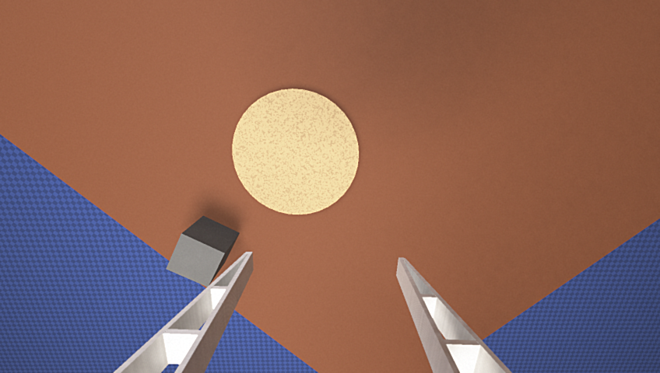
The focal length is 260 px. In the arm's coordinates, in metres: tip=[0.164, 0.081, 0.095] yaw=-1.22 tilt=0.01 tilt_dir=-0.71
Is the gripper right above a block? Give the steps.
Block: pixel (202, 250)
Where the gripper would land: (326, 192)
Offset right in the picture: about -0.095 m
Offset up in the picture: about -0.042 m
Picture right, in the arm's axes = (cos(yaw), sin(yaw)) = (cos(-1.22), sin(-1.22)) = (0.344, -0.939)
Picture up, in the arm's axes = (-sin(yaw), cos(yaw)) = (0.939, 0.344)
Move = offset right * picture right + offset up * picture up = -0.095 * (0.344, -0.939) + (-0.042) * (0.939, 0.344) = (-0.072, 0.075) m
Goal = tip + move = (0.164, 0.081) + (-0.072, 0.075) = (0.092, 0.156) m
Distance to move = sqrt((-0.072)^2 + 0.075^2) = 0.104 m
Lined up (within 0.02 m)? 0.104 >= 0.02, so no
